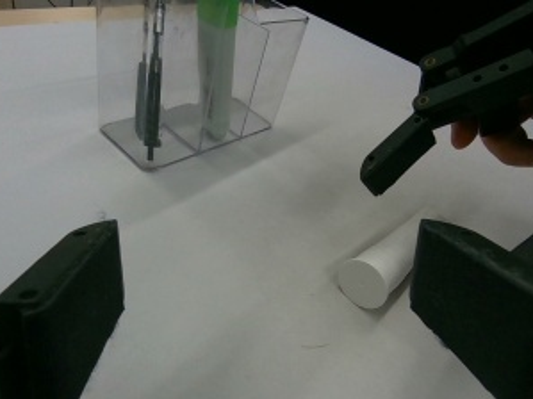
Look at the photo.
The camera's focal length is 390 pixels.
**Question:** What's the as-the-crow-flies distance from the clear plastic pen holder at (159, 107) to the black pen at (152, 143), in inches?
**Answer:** 1.0

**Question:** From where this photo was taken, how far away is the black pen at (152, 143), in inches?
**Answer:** 9.1

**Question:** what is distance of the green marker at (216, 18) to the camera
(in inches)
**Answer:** 7.9

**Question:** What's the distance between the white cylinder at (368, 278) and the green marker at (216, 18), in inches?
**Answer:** 6.1

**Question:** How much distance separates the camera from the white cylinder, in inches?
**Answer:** 7.5

